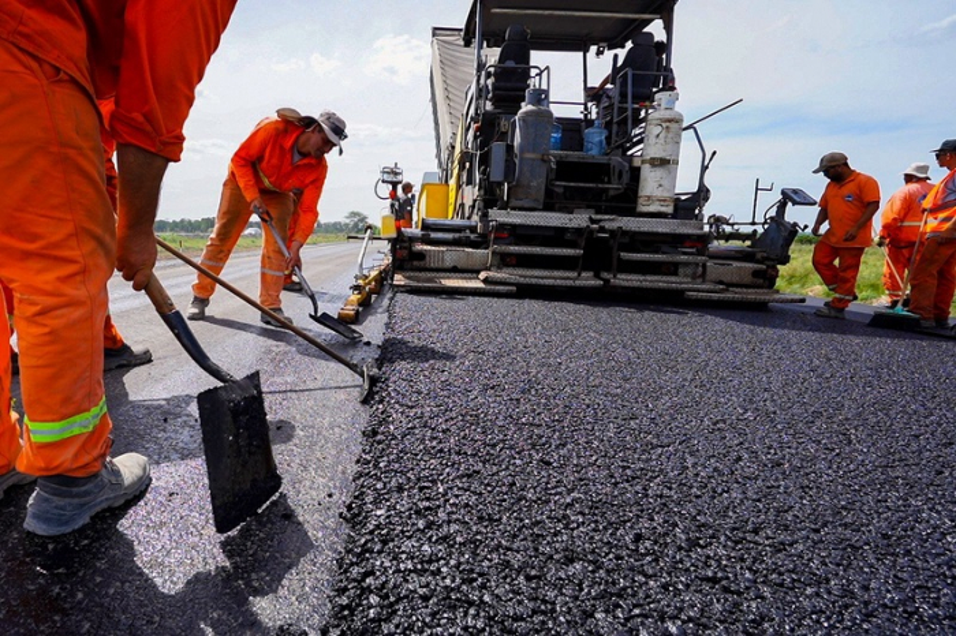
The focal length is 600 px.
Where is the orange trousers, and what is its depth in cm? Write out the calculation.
Position in the image: (232, 232)
Edge pixels: (260, 303), (262, 190)
Size in pixels = √((262 − 260)² + (303 − 190)²) = 113 px
Actual size ≈ 84.4 cm
Depth = focal length × actual size / size in pixels = 600 × 84.4 / 113 = 448.1 cm
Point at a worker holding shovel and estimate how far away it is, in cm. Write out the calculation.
Position in the image: (272, 198)
Edge pixels: (201, 318), (307, 116)
Size in pixels = √((307 − 201)² + (318 − 116)²) = 228 px
Actual size ≈ 165.3 cm
Depth = focal length × actual size / size in pixels = 600 × 165.3 / 228 = 435.0 cm
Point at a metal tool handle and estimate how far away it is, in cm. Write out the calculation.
Position in the image: (262, 310)
Edge pixels: (156, 239), (363, 376)
Size in pixels = √((363 − 156)² + (376 − 239)²) = 248 px
Actual size ≈ 121.8 cm
Depth = focal length × actual size / size in pixels = 600 × 121.8 / 248 = 294.7 cm
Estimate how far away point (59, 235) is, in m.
1.804
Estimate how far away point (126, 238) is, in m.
2.000
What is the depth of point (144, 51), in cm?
183.7
